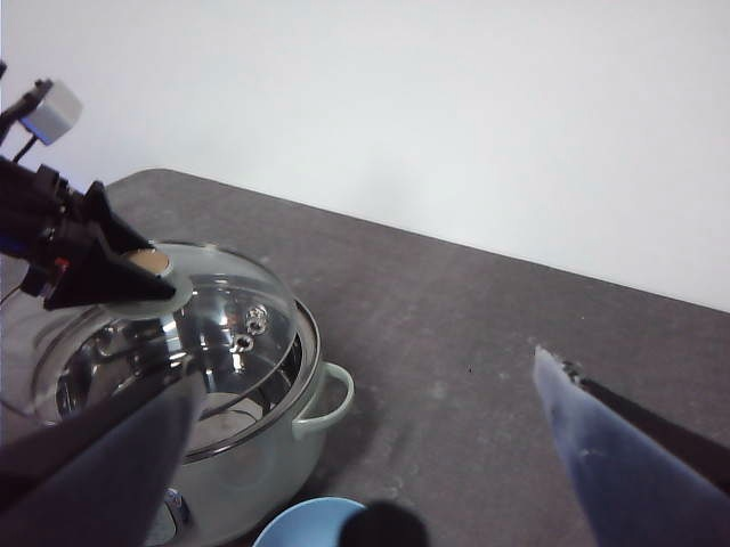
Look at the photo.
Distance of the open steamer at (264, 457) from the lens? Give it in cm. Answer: Approximately 39.5 centimeters
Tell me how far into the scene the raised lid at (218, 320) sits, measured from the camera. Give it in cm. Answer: Approximately 52.7 centimeters
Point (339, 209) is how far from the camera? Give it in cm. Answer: Approximately 93.3 centimeters
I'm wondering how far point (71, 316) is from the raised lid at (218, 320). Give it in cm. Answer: Approximately 13.0 centimeters
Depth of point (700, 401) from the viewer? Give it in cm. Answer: Approximately 59.8 centimeters
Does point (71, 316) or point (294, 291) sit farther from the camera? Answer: Point (294, 291)
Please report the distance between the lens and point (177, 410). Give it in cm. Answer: Approximately 11.3 centimeters
